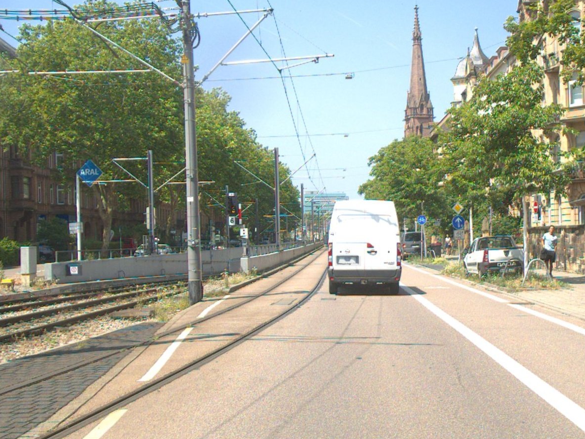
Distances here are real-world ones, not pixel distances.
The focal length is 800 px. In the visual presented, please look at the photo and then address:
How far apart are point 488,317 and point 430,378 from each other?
288 inches

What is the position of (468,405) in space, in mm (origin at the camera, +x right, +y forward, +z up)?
(1609, 7196, -1623)

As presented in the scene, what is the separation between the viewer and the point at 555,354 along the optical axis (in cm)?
1044

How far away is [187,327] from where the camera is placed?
14.6 metres

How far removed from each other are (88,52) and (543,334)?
5355cm

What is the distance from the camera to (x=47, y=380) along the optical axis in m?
9.16

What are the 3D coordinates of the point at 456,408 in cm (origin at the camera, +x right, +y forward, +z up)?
(148, 711, -162)

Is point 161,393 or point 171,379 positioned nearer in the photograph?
point 161,393

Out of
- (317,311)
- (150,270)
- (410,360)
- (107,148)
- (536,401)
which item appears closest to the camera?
(536,401)

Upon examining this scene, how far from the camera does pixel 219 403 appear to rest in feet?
24.6

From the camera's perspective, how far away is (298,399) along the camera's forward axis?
25.0ft

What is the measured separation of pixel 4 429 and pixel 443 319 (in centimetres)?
1008

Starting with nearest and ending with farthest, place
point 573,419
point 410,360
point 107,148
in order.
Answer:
point 573,419
point 410,360
point 107,148

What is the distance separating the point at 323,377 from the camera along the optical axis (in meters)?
8.80

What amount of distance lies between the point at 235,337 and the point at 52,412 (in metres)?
5.50

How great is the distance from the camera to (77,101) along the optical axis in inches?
2348

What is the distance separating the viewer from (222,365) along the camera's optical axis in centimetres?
985

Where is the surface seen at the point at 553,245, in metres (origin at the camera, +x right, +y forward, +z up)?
(9.13, 27.38, -0.87)

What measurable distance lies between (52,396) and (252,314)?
8.79 metres

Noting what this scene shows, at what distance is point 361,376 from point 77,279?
96.5 ft

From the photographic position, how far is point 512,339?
12021 mm

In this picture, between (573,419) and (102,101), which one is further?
(102,101)

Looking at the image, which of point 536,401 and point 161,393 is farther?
point 161,393
